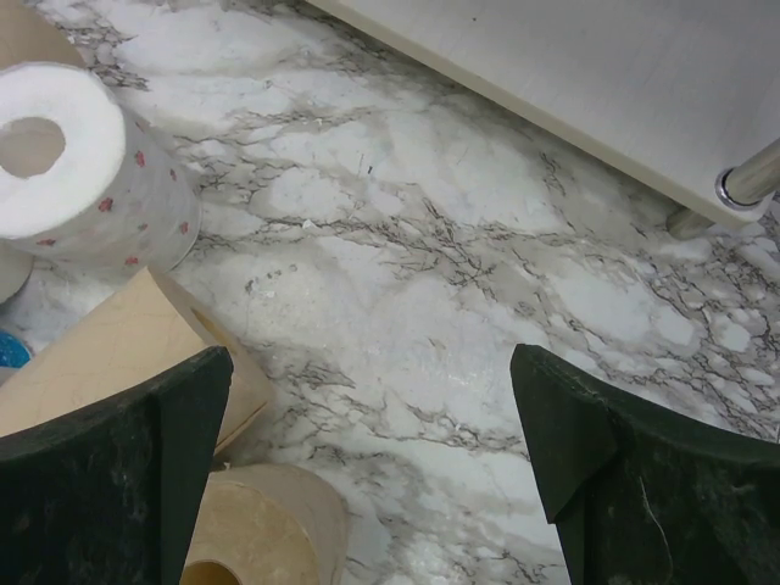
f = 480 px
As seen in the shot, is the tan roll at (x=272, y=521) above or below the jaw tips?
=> The tan roll at (x=272, y=521) appears below the jaw tips in the shot.
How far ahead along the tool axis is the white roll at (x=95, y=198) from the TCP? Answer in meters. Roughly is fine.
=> About 0.13 meters.
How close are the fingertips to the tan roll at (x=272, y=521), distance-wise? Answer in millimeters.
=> The gap is 131 millimeters.
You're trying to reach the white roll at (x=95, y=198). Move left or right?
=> Left, no doubt.
